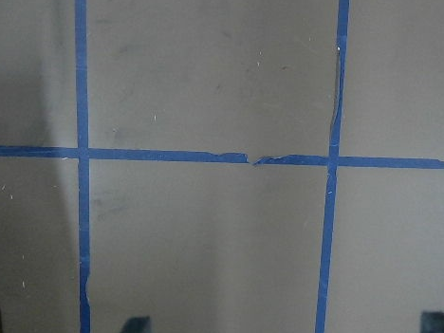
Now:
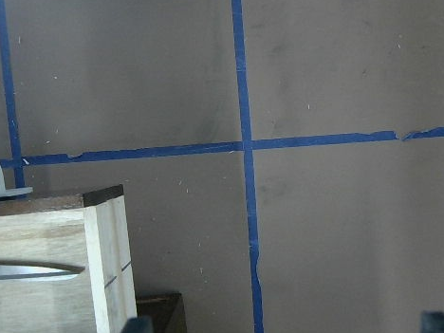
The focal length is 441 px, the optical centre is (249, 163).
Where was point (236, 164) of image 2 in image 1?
[70, 173]
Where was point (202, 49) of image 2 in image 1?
[37, 40]
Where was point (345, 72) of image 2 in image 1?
[198, 85]
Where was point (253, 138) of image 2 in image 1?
[91, 145]
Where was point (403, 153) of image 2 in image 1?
[253, 178]
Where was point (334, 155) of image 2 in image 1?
[179, 173]
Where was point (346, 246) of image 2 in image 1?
[186, 269]
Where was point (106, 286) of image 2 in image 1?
out of view
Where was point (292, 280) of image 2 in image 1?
[125, 301]
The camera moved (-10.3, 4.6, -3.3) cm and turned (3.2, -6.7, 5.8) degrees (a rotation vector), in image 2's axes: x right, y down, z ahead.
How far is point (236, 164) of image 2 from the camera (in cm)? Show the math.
Match in image 1: (70, 173)
Lens distortion: small
Without the rotation = (70, 173) rotated by (-3.2, 6.7, -5.8) degrees = (130, 212)
Shift in x = 130 − 236 = -106 px
Pixels from centre = 130 − 249 = -119 px
Depth = (focal length × move right − pixels from centre × move ahead) ÷ shift = (441 × (-10.3) − (-119) × (-3.3)) ÷ (-106) = (-4542.3 − 392.7) ÷ (-106) = -4935 ÷ (-106) = 46.6 cm
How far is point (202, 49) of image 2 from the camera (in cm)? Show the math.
Match in image 1: (37, 40)
Lens distortion: small
Without the rotation = (37, 40) rotated by (-3.2, 6.7, -5.8) degrees = (90, 89)
Shift in x = 90 − 202 = -112 px
Pixels from centre = 90 − 249 = -159 px
Depth = (focal length × move right − pixels from centre × move ahead) ÷ shift = (441 × (-10.3) − (-159) × (-3.3)) ÷ (-112) = (-4542.3 − 524.7) ÷ (-112) = -5067 ÷ (-112) = 45.2 cm
